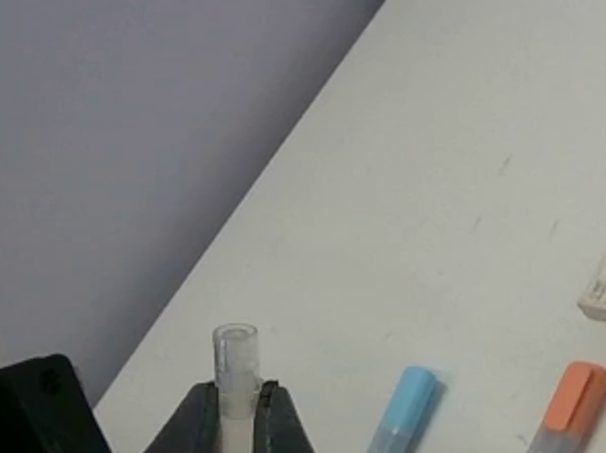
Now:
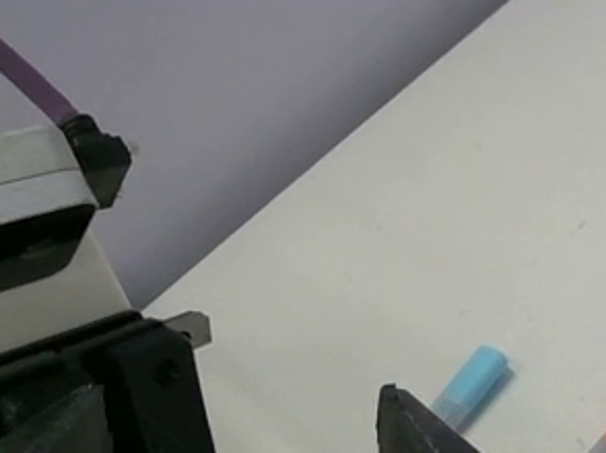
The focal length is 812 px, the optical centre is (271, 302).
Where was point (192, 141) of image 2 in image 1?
[95, 237]
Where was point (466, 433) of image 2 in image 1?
out of view
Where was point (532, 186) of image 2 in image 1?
[424, 196]
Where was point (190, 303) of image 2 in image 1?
[130, 397]
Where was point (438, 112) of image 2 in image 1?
[323, 148]
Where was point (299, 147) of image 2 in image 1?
[204, 215]
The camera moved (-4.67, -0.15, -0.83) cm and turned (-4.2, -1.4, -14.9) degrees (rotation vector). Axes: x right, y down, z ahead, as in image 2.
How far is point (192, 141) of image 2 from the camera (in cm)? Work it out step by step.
Same point in image 1: (95, 237)
Lens distortion: small
With the camera's turn undone = (95, 237) rotated by (4.2, 1.4, 14.9) degrees = (144, 137)
Parallax in x = 144 - 192 = -48 px
Pixels from centre = 144 - 271 = -127 px
Depth = (focal length × move right - pixels from centre × move ahead) / parallax = (812 × (-4.67) - (-127) × (-0.83)) / (-48) = (-3792.04 - 105.41) / (-48) = -3897.45 / (-48) = 81.2 cm
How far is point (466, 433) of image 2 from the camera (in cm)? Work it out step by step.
Same point in image 1: out of view, so can't triangulate
Depth by eye ≈ 50.7 cm
